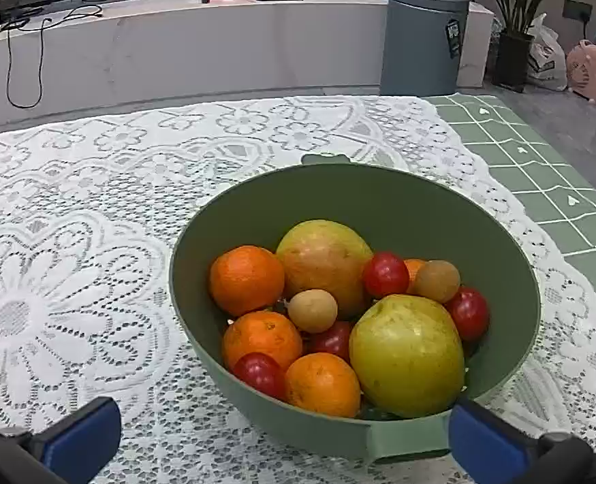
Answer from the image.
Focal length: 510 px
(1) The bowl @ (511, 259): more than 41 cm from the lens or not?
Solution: No
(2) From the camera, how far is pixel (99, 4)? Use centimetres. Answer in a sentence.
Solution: The estimated depth of pixel (99, 4) from the camera is 154.4 cm.
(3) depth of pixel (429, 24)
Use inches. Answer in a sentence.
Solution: The distance between the lens and pixel (429, 24) is 53.3 in.
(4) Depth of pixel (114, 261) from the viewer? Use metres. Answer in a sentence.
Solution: The z-distance from the camera to pixel (114, 261) is 0.380 m.
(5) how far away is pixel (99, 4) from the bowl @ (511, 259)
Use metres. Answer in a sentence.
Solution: A straight line from the bowl @ (511, 259) to pixel (99, 4) would be 1.719 m long.
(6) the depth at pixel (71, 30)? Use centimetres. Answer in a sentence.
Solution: The distance between the lens and pixel (71, 30) is 137.8 cm.
